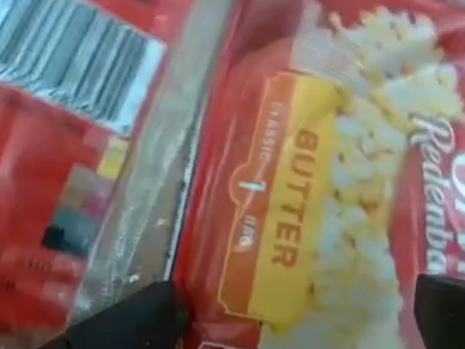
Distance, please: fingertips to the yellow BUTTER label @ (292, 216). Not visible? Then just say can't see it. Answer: 2.3 centimeters.
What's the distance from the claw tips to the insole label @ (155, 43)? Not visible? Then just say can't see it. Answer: can't see it
